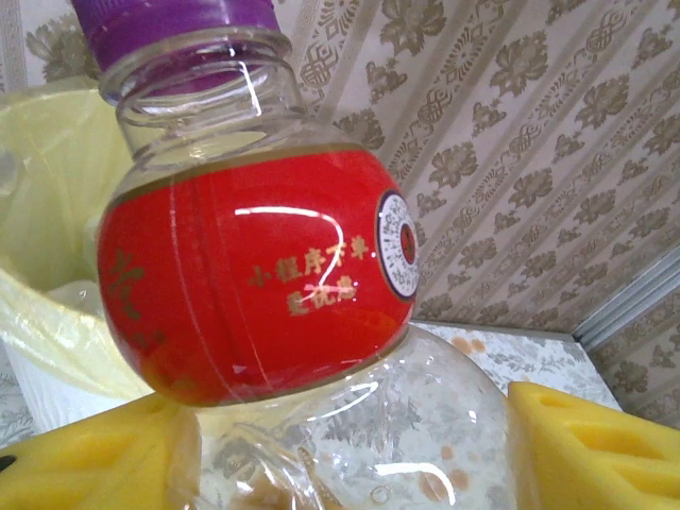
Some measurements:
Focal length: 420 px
the depth at the bin seen at [53, 319]? I need it in inches.
Answer: 7.7 in.
Which object lies further away from the lens, the spot at [540, 460] or the spot at [33, 166]?
Answer: The spot at [33, 166].
Estimate the real-world distance between the spot at [33, 166] and the bin seen at [53, 319]. I need it in inches.
Answer: 6.7 in.
I want to know how far the spot at [234, 344] is from the camera. I need it in inches.
Answer: 2.6 in.
Tell me if the spot at [491, 255] is beyond 16 in from the camera.
Answer: Yes.
depth check: the spot at [516, 375] beyond the spot at [327, 471]?
Answer: Yes.
Please give distance of the spot at [540, 460] from the spot at [516, 375]. I need it in inches.
Answer: 29.3 in.
